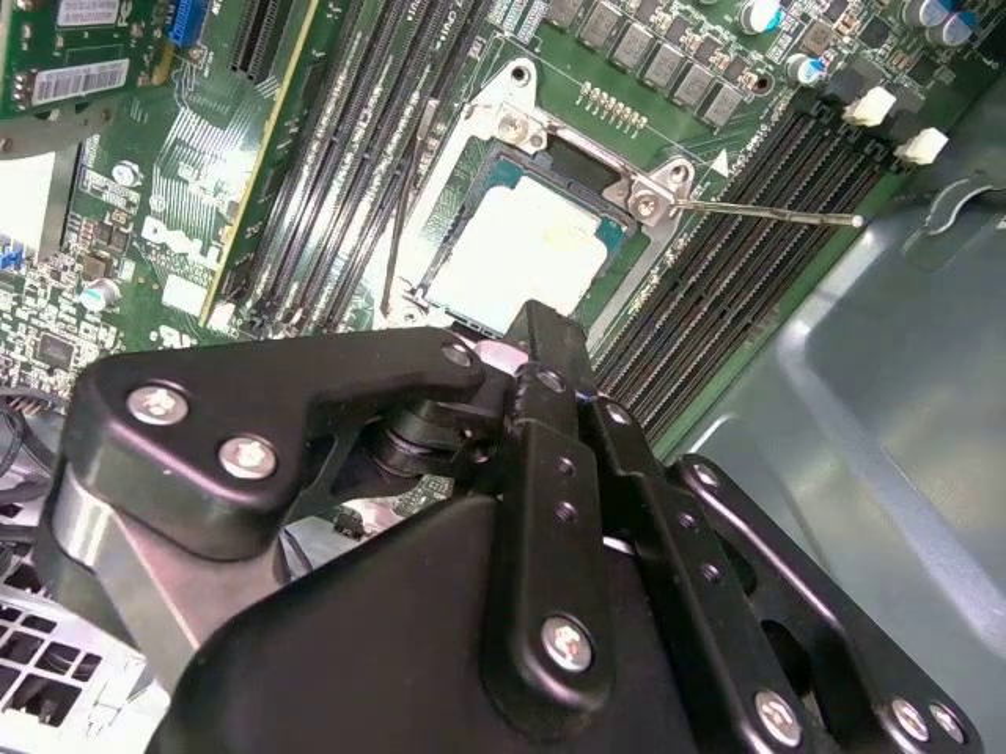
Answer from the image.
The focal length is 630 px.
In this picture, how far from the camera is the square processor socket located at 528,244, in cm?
19.8 centimeters or so.
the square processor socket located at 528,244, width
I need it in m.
Best guess: 0.044 meters.
